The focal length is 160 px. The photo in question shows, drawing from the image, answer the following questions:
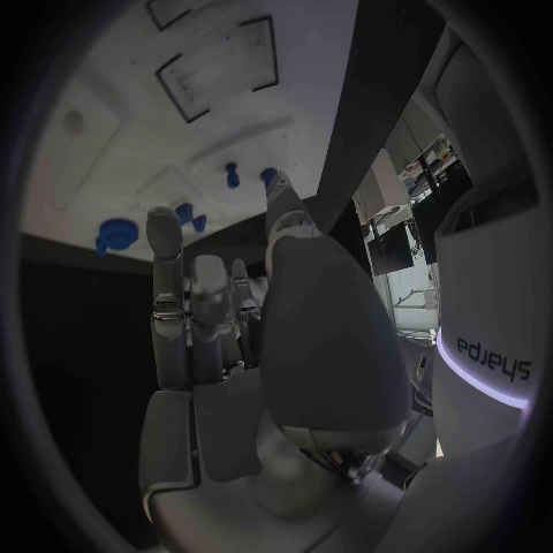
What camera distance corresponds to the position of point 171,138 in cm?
9.5

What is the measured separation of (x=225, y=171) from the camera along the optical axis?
152mm

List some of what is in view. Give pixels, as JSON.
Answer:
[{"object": "board", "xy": [150, 104]}]

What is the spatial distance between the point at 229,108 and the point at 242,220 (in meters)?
0.195

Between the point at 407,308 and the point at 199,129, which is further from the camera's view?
the point at 407,308

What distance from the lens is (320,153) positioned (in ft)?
0.575

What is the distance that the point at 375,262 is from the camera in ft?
4.588

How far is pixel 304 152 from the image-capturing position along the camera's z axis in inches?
6.56

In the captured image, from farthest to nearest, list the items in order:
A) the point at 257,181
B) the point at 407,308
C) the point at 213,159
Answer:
1. the point at 407,308
2. the point at 257,181
3. the point at 213,159

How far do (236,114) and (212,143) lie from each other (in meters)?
0.031

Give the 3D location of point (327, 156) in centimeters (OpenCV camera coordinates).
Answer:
(7.7, -13.2, 18.1)

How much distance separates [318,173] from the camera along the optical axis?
21.3cm

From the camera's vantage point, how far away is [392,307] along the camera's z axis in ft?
8.617

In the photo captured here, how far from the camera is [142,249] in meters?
0.237

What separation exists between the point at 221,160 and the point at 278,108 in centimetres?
6.9

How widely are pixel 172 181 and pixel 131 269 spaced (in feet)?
0.938

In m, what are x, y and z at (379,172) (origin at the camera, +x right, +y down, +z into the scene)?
(0.990, -0.766, 1.101)

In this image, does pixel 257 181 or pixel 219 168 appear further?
pixel 257 181
